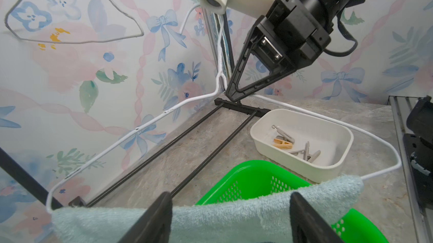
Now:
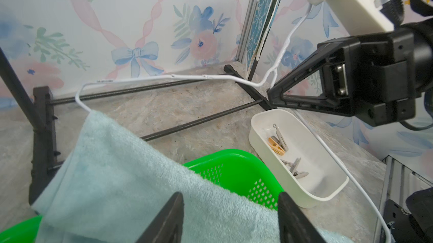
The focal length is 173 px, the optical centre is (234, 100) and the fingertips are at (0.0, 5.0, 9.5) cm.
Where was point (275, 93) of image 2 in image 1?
[231, 90]
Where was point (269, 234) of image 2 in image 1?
[277, 214]
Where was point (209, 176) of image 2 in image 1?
[230, 197]
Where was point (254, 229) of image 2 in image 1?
[260, 219]
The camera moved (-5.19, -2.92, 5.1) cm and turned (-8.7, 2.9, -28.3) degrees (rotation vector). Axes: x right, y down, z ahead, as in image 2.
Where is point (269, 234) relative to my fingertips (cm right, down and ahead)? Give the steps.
In image 1: (277, 214)
Lens distortion: small
Without the rotation = (277, 214) rotated by (8.7, -2.9, 28.3) degrees = (217, 184)
Parallax in x = 217 − 269 = -52 px
Pixels from centre = 217 − 234 = -17 px
Depth = (focal length × move right − pixels from centre × move ahead) ÷ parallax = (173 × (-5.19) − (-17) × 5.1) ÷ (-52) = (-897.87 − (-86.7)) ÷ (-52) = -811.17 ÷ (-52) = 15.6 cm
Right of the camera ≈ 3.2 cm
Down from the camera ≈ 11.4 cm
From the fingertips = (right, down, depth) − fingertips = (3.2, 11.4, 15.6) − (0.0, 5.0, 9.5) = (3.2, 6.4, 6.1) cm
Would the fingertips close on that exact spot? no
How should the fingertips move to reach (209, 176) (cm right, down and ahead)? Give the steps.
In image 1: (230, 197)
Lens distortion: small, but non-square pixels can throw off triangulation
Estimated depth ≈ 31.0 cm
Right of the camera ≈ -4.5 cm
Down from the camera ≈ 12.7 cm
From the fingertips = (right, down, depth) − fingertips = (-4.5, 12.7, 31.0) − (0.0, 5.0, 9.5) = (-4.5, 7.7, 21.5) cm
Would the fingertips close on that exact spot? no
